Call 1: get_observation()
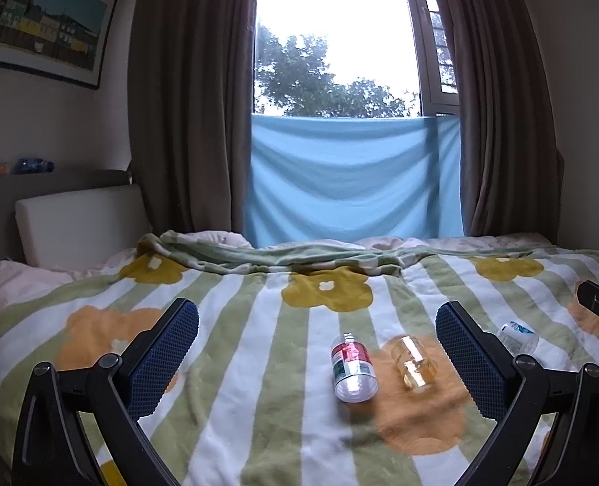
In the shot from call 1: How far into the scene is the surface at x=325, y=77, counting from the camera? 1.22 metres.
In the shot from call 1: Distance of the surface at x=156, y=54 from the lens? 0.99 metres.
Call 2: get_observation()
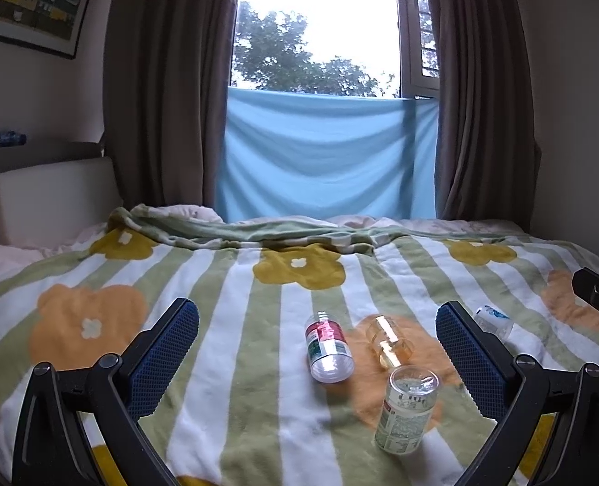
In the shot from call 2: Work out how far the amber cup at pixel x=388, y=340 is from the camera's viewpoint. 0.44 metres.
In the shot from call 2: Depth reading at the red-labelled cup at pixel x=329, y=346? 0.41 metres.
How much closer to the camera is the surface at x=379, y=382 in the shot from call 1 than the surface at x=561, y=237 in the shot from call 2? 0.50 metres.
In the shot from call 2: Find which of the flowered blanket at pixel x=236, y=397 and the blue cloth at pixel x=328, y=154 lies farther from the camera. The blue cloth.
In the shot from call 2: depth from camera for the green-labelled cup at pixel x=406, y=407 0.25 metres.
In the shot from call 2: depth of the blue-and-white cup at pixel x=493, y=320 0.42 metres.
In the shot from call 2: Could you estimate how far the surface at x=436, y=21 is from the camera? 0.95 metres.
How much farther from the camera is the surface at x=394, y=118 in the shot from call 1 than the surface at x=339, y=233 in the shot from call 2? 0.34 metres.
